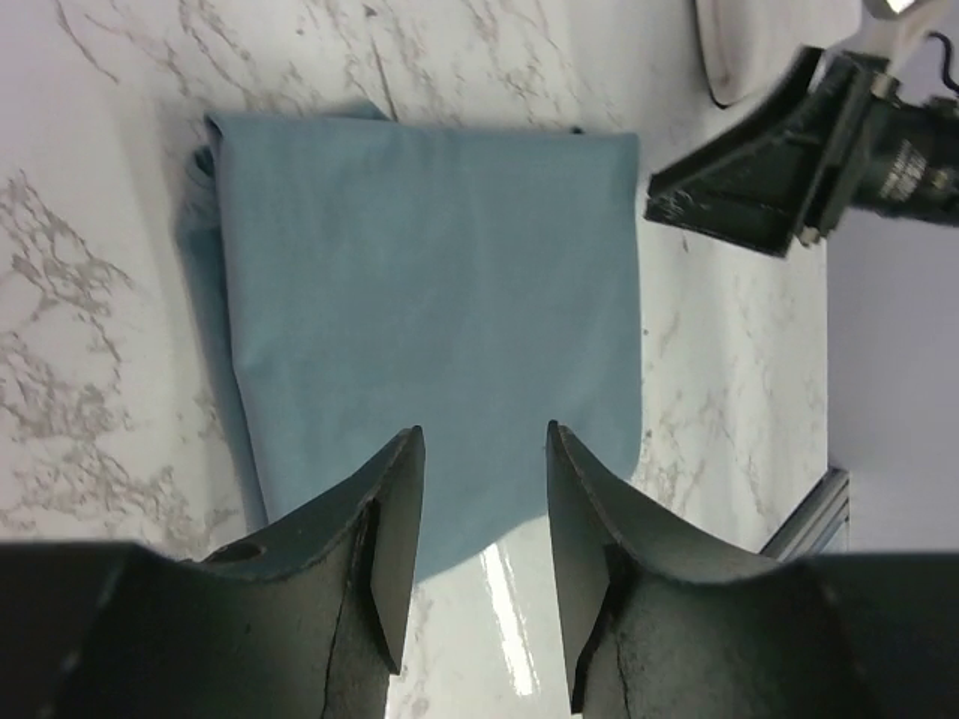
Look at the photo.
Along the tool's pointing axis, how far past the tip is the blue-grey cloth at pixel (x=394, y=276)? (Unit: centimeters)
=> ~12.0 cm
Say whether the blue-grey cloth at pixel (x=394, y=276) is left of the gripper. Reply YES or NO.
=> YES
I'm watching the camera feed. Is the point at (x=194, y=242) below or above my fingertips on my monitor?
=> above
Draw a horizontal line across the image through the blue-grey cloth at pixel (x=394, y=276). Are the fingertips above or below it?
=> below
